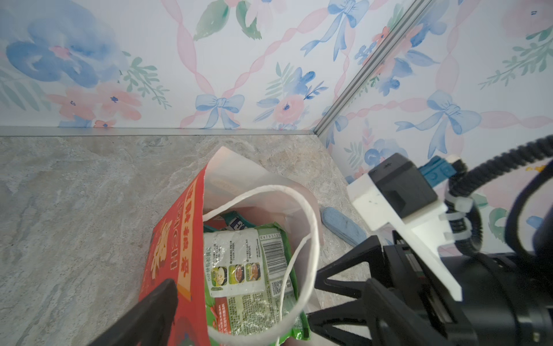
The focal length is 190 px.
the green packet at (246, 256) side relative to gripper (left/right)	left
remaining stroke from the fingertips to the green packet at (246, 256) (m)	0.089
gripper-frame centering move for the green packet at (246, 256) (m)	left by 0.025, down by 0.075
